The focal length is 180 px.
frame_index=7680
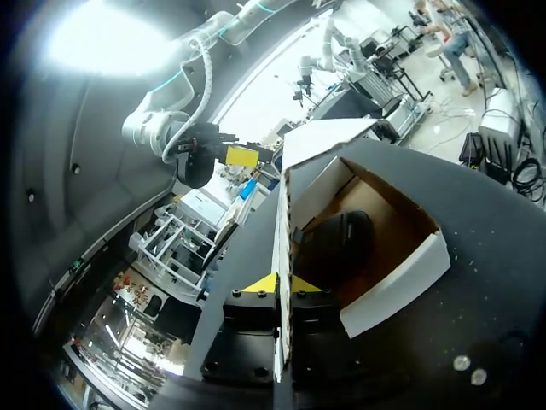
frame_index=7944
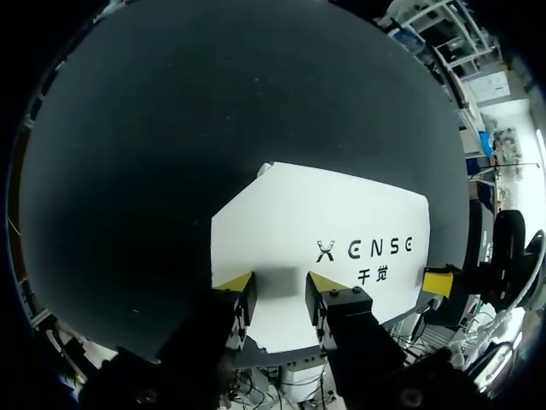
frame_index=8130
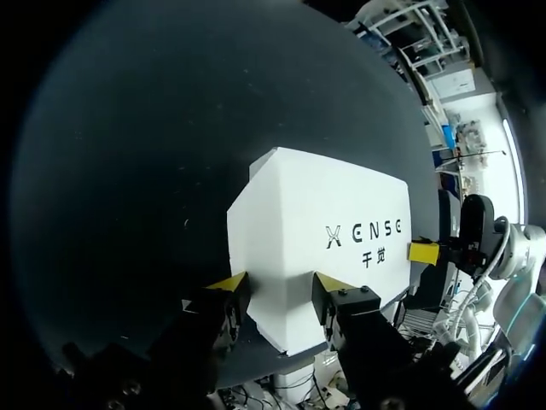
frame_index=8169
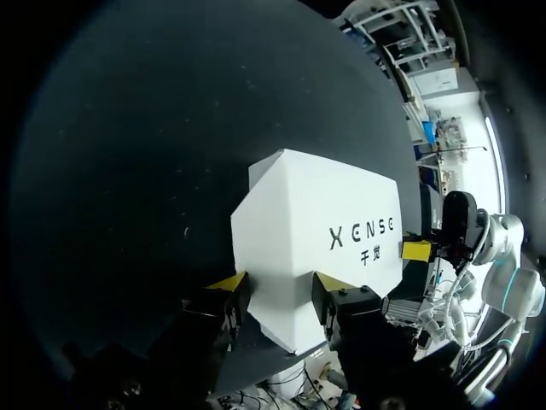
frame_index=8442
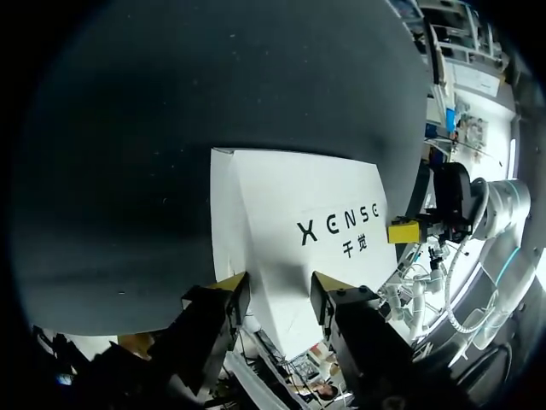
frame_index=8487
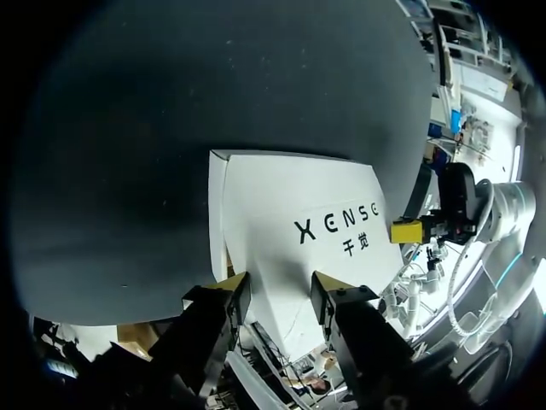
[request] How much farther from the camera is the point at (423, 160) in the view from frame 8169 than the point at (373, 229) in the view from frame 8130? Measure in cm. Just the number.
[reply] 278
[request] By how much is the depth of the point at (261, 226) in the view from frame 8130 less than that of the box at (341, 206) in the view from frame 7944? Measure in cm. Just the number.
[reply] 2
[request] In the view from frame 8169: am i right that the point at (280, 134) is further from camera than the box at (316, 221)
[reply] Yes
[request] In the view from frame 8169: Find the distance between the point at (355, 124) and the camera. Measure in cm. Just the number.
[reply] 23
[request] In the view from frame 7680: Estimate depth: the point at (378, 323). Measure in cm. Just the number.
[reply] 9
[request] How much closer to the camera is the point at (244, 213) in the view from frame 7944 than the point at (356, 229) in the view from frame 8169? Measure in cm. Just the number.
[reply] 3
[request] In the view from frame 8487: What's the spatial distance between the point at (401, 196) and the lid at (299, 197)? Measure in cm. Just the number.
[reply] 50
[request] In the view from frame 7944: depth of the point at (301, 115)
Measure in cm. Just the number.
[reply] 16
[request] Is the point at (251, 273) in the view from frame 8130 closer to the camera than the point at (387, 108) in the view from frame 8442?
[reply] Yes
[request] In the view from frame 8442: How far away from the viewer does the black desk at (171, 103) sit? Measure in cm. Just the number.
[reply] 10
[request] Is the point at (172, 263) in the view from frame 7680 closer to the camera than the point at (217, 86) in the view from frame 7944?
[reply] No
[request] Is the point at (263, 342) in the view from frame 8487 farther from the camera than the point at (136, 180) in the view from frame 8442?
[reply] Yes
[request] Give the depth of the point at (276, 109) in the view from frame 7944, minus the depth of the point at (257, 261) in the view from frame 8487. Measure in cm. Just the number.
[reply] 5
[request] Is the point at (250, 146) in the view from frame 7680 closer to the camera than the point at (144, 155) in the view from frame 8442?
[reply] No
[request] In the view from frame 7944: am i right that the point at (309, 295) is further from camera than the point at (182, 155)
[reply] No
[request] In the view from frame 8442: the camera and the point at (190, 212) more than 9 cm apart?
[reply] Yes
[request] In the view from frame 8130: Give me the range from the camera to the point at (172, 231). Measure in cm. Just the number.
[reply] 11
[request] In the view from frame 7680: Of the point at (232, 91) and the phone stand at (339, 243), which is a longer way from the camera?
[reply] point at (232, 91)
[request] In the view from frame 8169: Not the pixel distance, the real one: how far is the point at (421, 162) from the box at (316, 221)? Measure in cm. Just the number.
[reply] 432
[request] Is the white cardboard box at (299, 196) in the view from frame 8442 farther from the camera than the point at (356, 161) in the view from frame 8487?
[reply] No
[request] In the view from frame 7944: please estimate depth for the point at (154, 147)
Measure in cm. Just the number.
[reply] 12
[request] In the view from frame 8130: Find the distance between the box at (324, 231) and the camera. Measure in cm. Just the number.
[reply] 12
